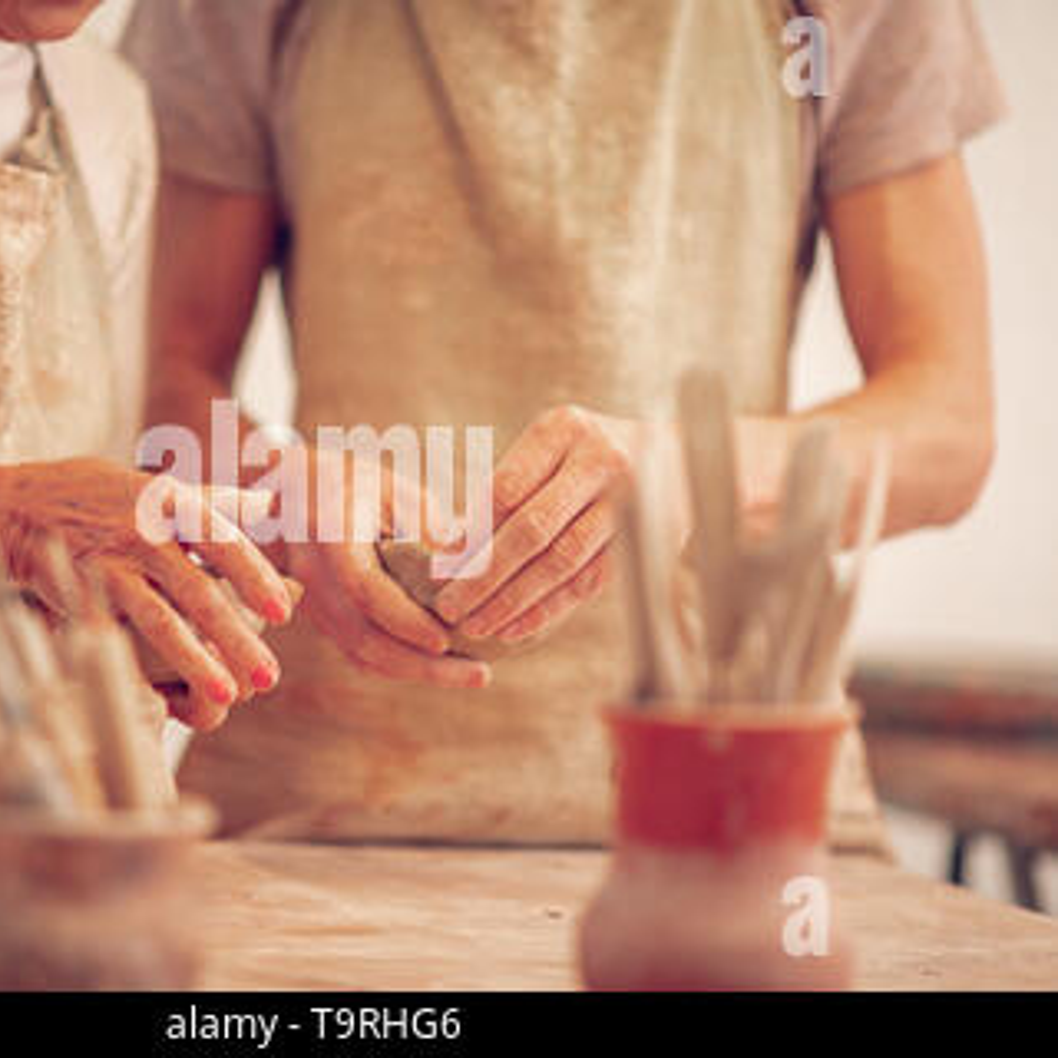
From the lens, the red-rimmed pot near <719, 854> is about 3 ft away.
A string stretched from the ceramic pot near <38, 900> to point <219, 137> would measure 4 ft.
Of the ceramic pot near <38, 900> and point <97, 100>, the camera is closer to the ceramic pot near <38, 900>.
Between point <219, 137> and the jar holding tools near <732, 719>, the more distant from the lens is point <219, 137>.
